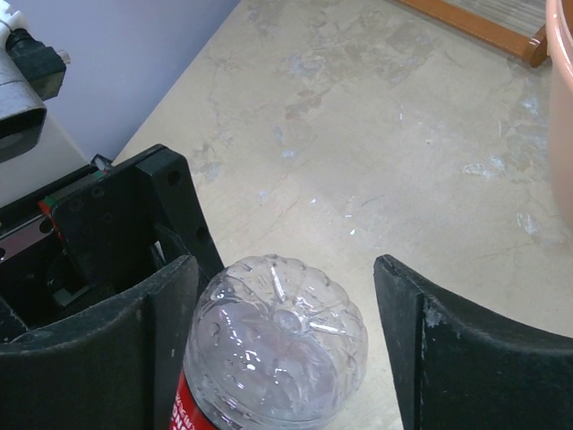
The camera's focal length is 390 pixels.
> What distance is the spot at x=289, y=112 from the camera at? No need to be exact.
57 cm
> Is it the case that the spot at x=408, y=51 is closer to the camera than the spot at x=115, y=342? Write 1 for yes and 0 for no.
0
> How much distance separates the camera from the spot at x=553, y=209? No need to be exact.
37 cm
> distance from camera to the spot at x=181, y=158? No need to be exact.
18 cm
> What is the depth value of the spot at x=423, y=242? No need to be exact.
42 cm
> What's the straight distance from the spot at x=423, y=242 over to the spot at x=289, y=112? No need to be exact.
28 cm
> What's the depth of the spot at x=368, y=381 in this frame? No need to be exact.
41 cm
